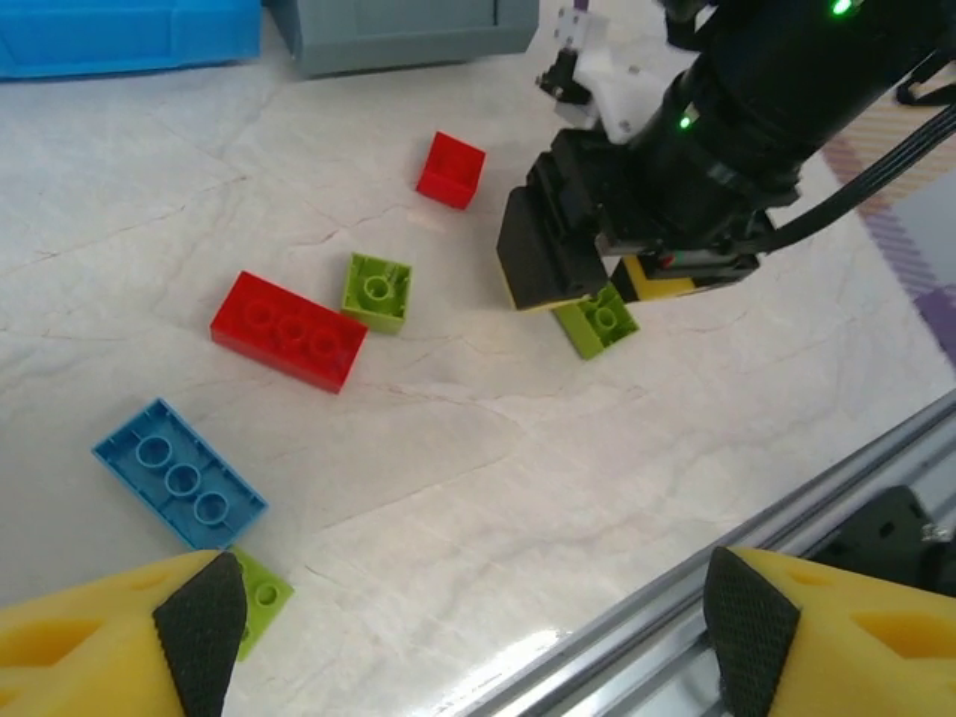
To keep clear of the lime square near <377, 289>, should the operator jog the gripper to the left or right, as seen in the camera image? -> right
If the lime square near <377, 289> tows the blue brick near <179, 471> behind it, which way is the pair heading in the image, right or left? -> right
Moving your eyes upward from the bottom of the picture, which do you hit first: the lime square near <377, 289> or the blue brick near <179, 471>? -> the blue brick
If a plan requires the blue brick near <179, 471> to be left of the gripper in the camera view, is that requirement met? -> yes
